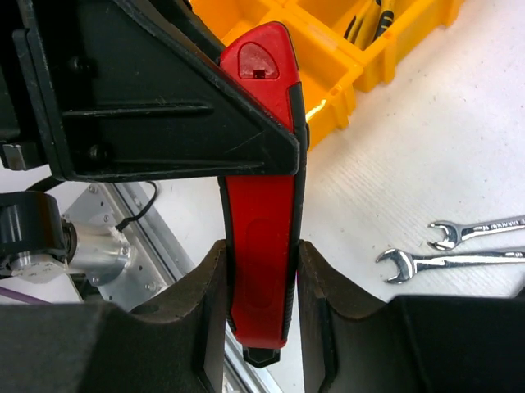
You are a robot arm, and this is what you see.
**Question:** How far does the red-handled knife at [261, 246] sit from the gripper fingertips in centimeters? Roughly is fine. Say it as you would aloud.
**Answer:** two centimetres

